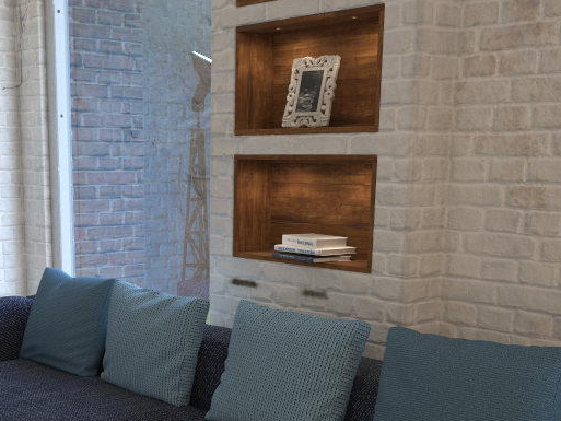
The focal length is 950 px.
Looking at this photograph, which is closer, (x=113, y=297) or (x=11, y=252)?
(x=113, y=297)

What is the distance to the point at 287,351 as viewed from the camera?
2810 millimetres

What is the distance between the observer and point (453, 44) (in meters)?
3.10

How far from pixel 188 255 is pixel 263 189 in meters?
0.72

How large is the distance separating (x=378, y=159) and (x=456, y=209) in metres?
0.29

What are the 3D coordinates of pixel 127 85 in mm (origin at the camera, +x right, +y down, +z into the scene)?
(-713, -569, 4555)

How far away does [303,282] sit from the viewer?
11.0 feet

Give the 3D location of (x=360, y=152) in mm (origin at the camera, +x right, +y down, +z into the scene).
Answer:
(249, -175, 3155)

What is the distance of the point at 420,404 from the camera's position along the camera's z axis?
7.98 feet

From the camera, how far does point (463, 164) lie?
10.1ft

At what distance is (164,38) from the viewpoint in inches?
171

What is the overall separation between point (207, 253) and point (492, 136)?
1540 millimetres

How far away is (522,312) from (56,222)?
2.79 meters

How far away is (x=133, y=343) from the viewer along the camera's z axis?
338cm

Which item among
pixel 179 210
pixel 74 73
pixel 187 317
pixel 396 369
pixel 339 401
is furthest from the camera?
pixel 74 73

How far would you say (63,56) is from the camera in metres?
4.94

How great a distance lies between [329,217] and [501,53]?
828mm

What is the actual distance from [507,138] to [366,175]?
0.55m

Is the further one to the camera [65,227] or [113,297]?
[65,227]

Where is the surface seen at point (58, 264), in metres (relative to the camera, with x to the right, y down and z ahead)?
(-1.16, 0.27, 4.97)

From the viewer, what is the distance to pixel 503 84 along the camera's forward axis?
9.79 feet

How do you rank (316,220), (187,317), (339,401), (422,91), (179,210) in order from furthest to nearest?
(179,210) > (316,220) > (187,317) > (422,91) > (339,401)

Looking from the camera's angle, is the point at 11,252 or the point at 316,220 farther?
the point at 11,252
